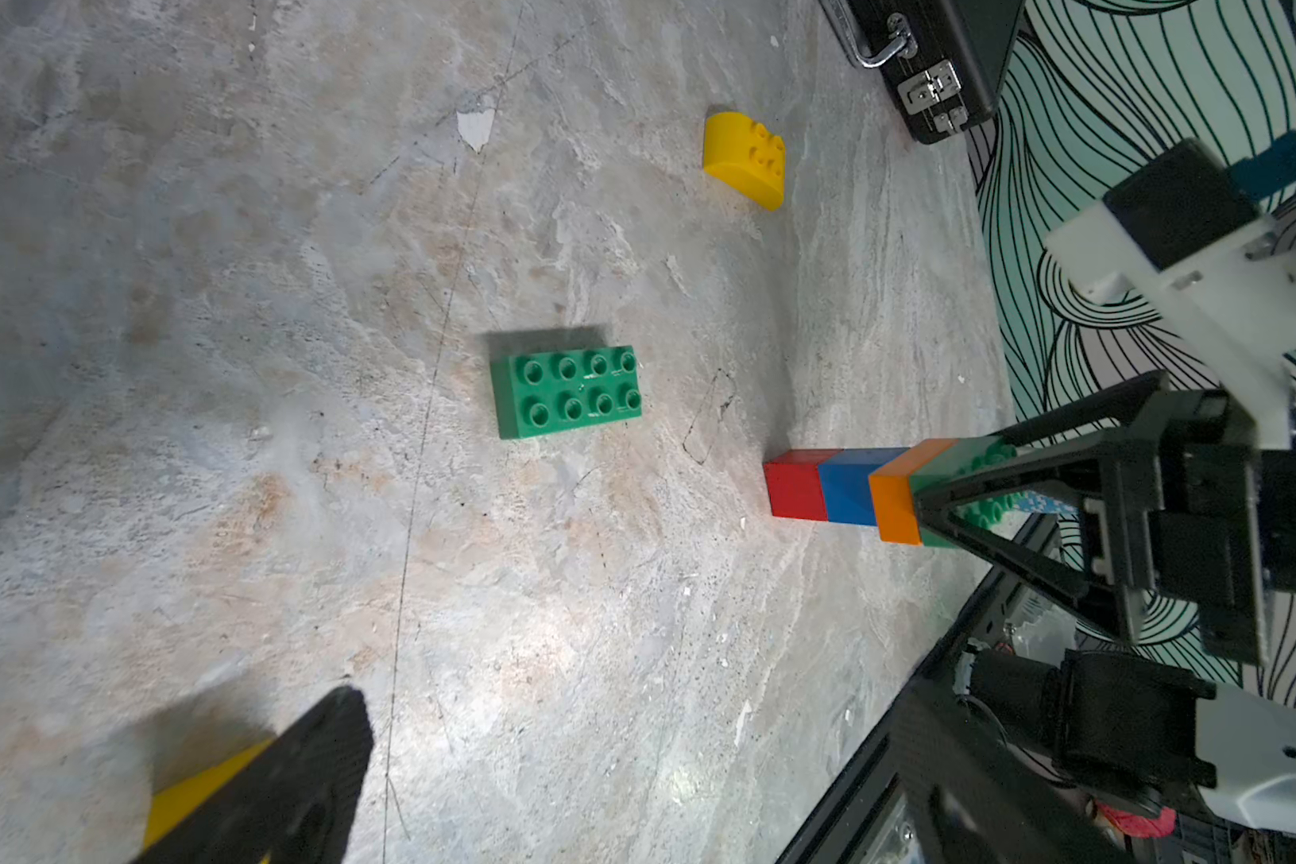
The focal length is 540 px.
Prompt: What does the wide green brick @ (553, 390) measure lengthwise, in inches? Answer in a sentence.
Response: Taking its longest dimension, the wide green brick @ (553, 390) measures about 2.6 in.

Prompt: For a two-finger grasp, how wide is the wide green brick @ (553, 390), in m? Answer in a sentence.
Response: The physical width of the wide green brick @ (553, 390) comes out to 0.030 m.

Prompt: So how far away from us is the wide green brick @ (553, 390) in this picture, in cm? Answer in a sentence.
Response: Along the camera's viewing axis, the wide green brick @ (553, 390) is 22.6 cm out.

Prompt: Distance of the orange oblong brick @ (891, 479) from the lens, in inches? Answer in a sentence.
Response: The depth of the orange oblong brick @ (891, 479) is 10.3 in.

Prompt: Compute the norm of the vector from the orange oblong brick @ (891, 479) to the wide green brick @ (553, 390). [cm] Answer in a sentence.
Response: Going straight from the orange oblong brick @ (891, 479) to the wide green brick @ (553, 390) covers 16.8 cm.

